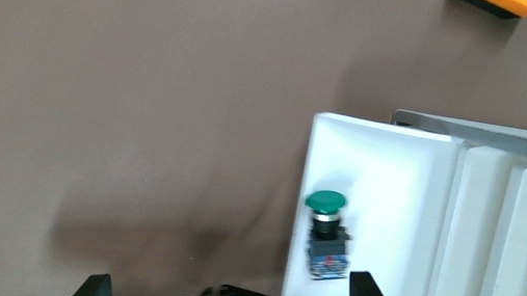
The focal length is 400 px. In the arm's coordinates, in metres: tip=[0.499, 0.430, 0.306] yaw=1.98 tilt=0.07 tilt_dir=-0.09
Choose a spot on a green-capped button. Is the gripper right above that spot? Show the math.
Green-capped button: at (322, 202)
Going straight down, the gripper lands at: (254, 137)
Offset right in the picture ≈ 0.070 m
Offset up in the picture ≈ -0.051 m
Picture right, in the arm's axes = (cos(yaw), sin(yaw)) = (cos(1.98), sin(1.98)) = (-0.398, 0.917)
Picture up, in the arm's axes = (-sin(yaw), cos(yaw)) = (-0.917, -0.398)
Move = offset right × picture right + offset up × picture up = 0.070 × (-0.398, 0.917) + (-0.051) × (-0.917, -0.398) = (0.019, 0.084) m
Goal = tip + move = (0.499, 0.430) + (0.019, 0.084) = (0.518, 0.514) m
Distance to move = √(0.019² + 0.084²) = 0.086 m
Lined up (within 0.02 m)? 0.086 ≥ 0.02, so no
